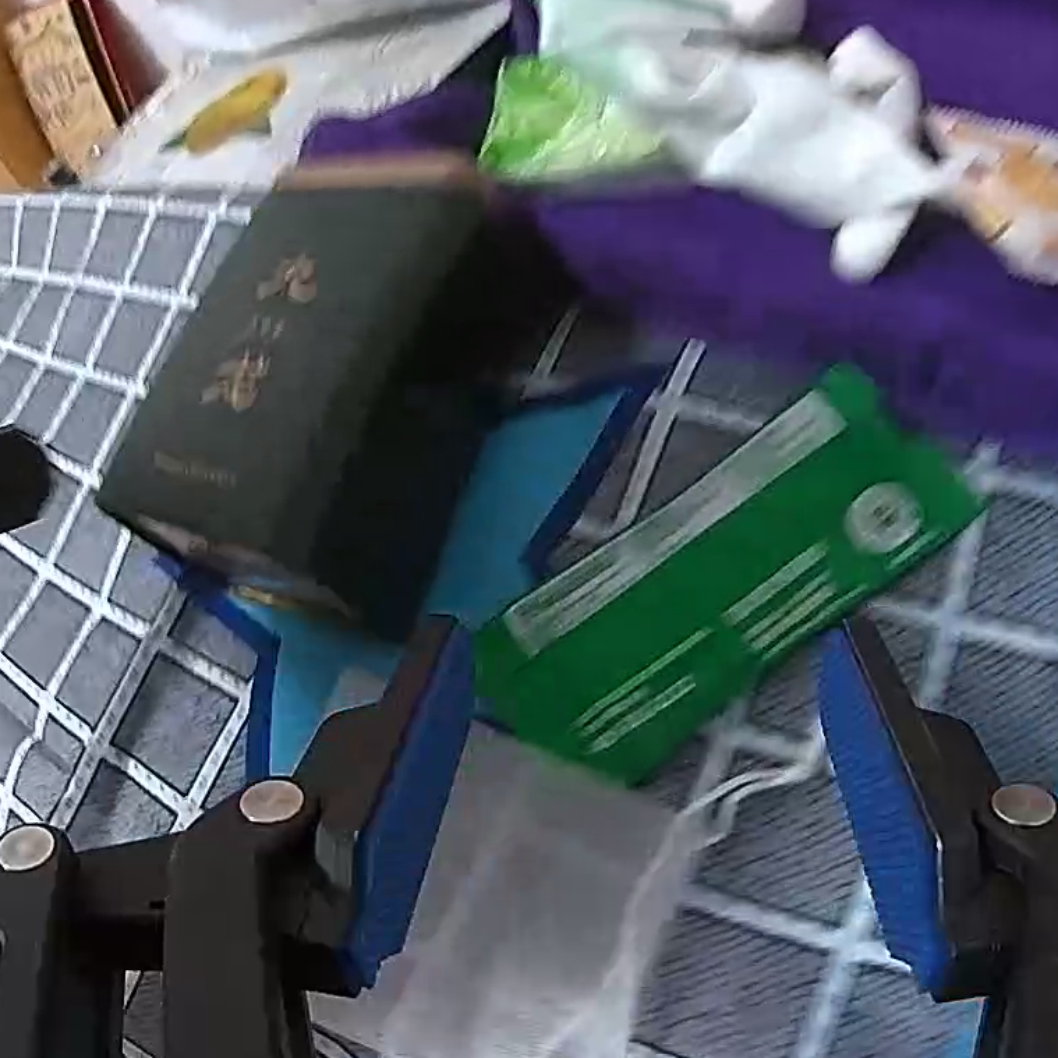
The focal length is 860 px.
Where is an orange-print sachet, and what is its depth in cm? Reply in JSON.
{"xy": [1035, 197], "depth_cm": 22.9}
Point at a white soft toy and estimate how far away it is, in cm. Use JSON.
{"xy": [811, 127], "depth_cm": 23.1}
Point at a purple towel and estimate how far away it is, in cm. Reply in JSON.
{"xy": [1048, 29], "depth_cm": 29.0}
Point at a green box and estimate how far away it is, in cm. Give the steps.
Location: (728, 573)
Edges: (520, 738), (907, 432)
Span in the image = sqrt((907 - 520)^2 + (738 - 432)^2) = 493 px
True span ≈ 12.3 cm
Depth = focal length * true span / span in the image = 860 * 12.3 / 493 = 21.5 cm
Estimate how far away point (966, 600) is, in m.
0.192
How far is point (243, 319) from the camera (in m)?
0.206
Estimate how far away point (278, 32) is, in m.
0.401
